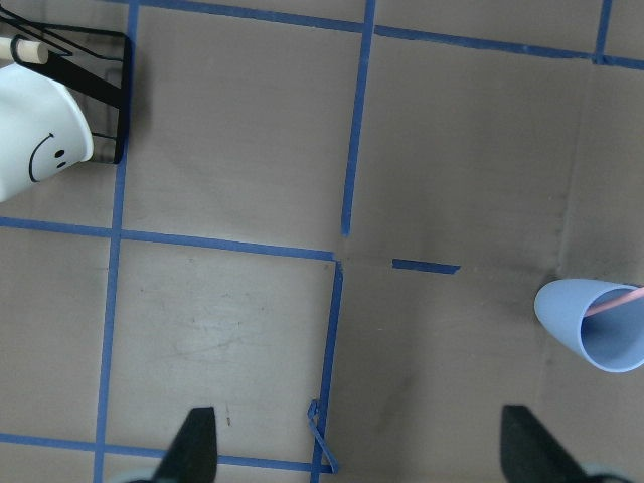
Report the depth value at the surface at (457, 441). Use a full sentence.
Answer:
Relative to the camera, the surface at (457, 441) sits at a depth of 523 mm.
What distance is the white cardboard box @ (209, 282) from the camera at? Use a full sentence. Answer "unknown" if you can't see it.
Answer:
unknown
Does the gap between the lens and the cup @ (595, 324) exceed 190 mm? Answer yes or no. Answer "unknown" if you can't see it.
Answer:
Yes
